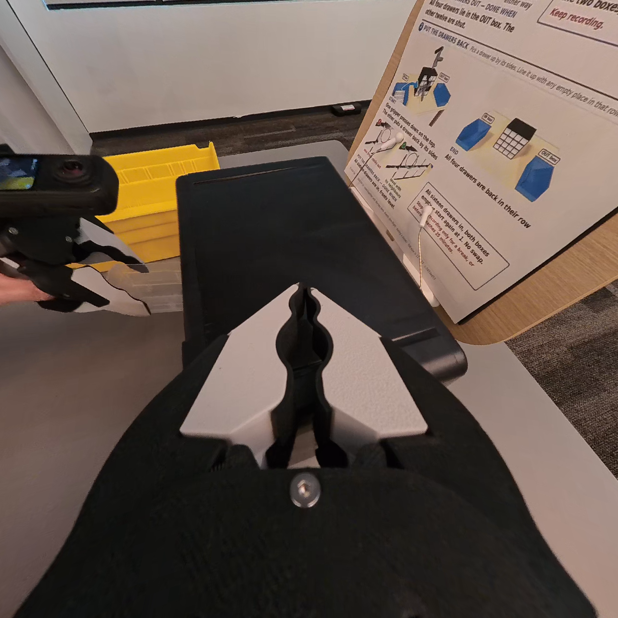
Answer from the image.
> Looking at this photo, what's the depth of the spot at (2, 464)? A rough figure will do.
0.30 metres
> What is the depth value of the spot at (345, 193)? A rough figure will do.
0.24 metres
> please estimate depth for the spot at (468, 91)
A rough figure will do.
0.24 metres
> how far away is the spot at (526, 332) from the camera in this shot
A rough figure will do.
1.23 metres
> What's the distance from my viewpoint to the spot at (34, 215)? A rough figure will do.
0.19 metres
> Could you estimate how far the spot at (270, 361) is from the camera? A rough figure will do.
0.08 metres
